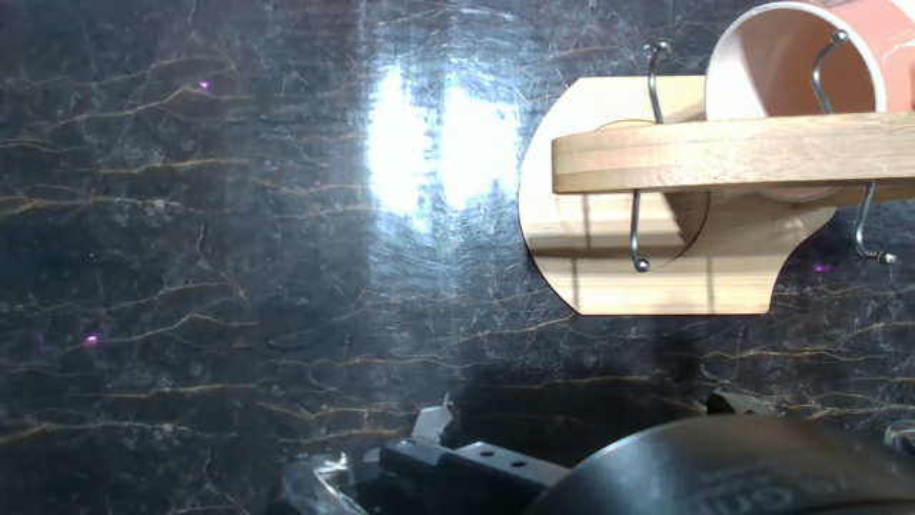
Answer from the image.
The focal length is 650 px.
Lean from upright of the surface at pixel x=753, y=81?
54°.

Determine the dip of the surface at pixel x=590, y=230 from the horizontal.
1°.

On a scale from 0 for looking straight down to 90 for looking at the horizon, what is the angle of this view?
2°.

